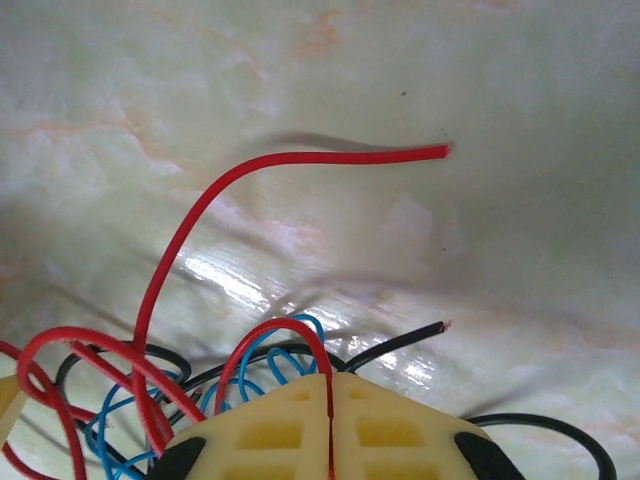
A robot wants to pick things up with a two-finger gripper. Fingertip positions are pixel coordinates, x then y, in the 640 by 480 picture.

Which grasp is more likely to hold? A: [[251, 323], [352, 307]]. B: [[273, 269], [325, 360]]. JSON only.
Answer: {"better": "B", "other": "slips"}

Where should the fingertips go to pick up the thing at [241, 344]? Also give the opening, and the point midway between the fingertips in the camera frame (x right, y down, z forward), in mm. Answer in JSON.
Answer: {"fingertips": [[239, 267], [354, 360]], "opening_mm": 46, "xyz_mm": [-8, 23, 122]}

